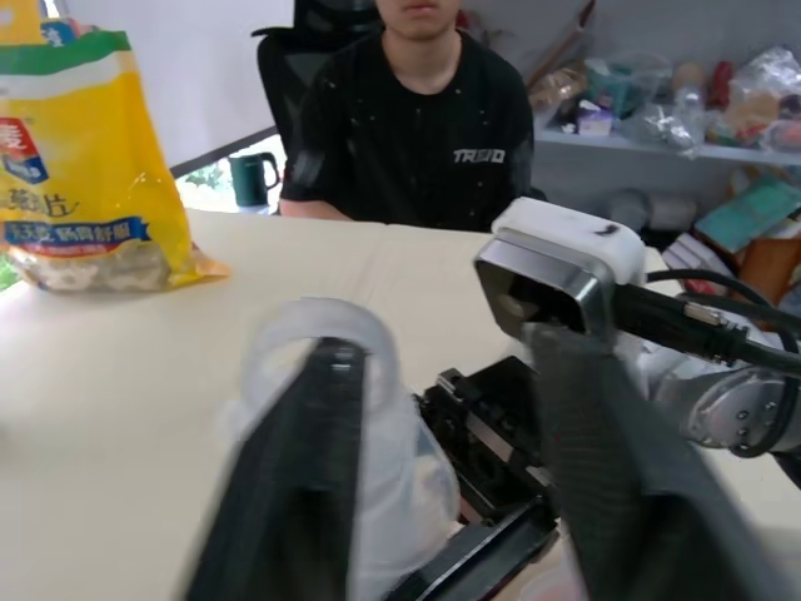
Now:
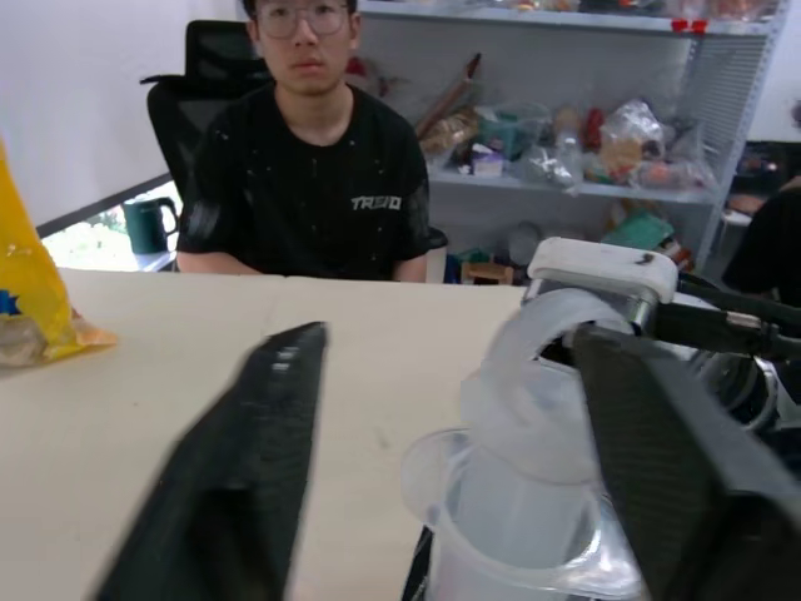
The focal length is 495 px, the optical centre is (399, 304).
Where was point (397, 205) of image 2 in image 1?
[500, 159]
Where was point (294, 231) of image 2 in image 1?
[394, 182]
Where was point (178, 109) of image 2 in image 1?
[285, 62]
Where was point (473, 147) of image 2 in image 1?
[580, 103]
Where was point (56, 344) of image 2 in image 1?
[178, 272]
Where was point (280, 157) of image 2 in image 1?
[384, 106]
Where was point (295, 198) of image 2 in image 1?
[397, 149]
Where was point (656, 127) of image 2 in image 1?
[799, 79]
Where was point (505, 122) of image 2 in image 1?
[617, 75]
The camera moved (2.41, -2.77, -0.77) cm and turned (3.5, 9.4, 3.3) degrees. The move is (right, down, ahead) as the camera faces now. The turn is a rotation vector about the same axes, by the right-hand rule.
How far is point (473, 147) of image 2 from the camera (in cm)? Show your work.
In image 1: (580, 103)
Lens distortion: small
Without the rotation = (580, 103) rotated by (-3.5, -9.4, -3.3) degrees = (479, 138)
Parallax in y = 138 − 147 = -9 px, too small to triangulate
Estimated depth ≈ 152.1 cm
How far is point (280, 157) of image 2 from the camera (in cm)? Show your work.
In image 1: (384, 106)
Lens distortion: small
Without the rotation = (384, 106) rotated by (-3.5, -9.4, -3.3) degrees = (292, 140)
Parallax in y = 140 − 157 = -17 px
Pixels from centre = 140 − 304 = -164 px
Depth = (focal length × move down − pixels from centre × move ahead) / parallax = (495 × (-2.77) − (-164) × (-0.77)) / (-17) = (-1371.15 − 126.28) / (-17) = -1497.43 / (-17) = 88.1 cm
